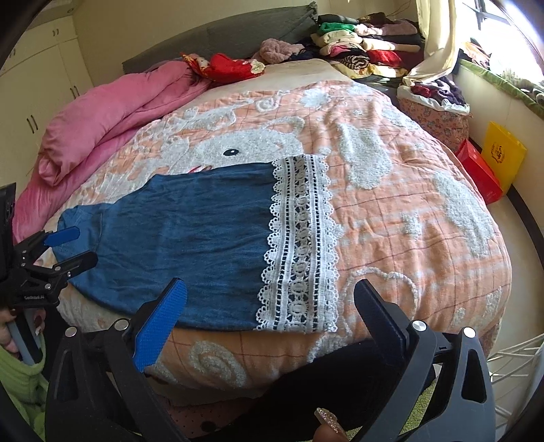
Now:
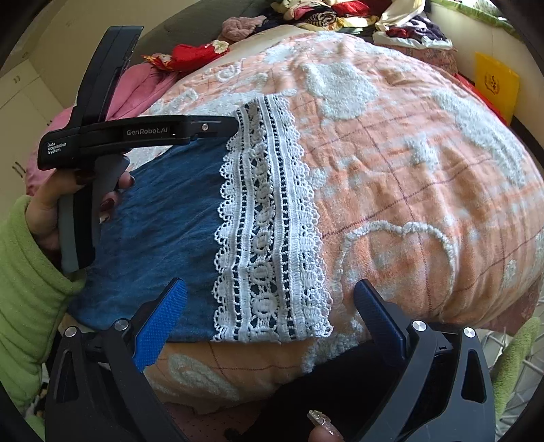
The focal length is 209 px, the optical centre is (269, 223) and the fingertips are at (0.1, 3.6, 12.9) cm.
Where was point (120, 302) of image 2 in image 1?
[154, 291]
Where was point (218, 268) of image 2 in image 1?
[264, 279]
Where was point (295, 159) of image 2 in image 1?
[327, 215]
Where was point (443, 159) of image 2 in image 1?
[425, 232]
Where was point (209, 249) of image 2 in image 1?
[258, 265]
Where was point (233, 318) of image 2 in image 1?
[273, 314]
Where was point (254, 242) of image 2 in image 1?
[294, 267]
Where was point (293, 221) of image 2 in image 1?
[322, 258]
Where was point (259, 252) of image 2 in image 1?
[298, 274]
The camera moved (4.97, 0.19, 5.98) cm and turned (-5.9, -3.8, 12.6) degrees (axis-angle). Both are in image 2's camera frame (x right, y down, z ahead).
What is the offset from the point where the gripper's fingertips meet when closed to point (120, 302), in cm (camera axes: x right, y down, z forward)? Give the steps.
Match in image 1: (154, 291)
Lens distortion: too large to triangulate
Estimated depth: about 15.8 cm
Right of the camera: about -15.0 cm
Down from the camera: about 8.0 cm
From the fingertips = (right, down, depth) - fingertips = (-15.0, 8.0, 15.8) - (0.1, 3.6, 12.9) = (-15.1, 4.4, 2.9) cm
Between the fingers? no
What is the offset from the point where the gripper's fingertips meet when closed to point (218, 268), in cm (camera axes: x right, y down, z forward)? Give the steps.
Match in image 1: (264, 279)
Lens distortion: small
Without the rotation = (264, 279) rotated by (5.9, 3.8, -12.6) degrees = (288, 255)
Shift in x = 288 - 218 = 70 px
Pixels from centre = 288 - 269 = 19 px
Depth = (focal length * move right - pixels from centre * move ahead) / shift = (209 * 4.97 - 19 * 5.98) / 70 = (1038.73 - 113.62) / 70 = 925.11 / 70 = 13.2 cm
Right of the camera: about -3.4 cm
Down from the camera: about 2.9 cm
From the fingertips = (right, down, depth) - fingertips = (-3.4, 2.9, 13.2) - (0.1, 3.6, 12.9) = (-3.5, -0.7, 0.3) cm
Between the fingers? maybe
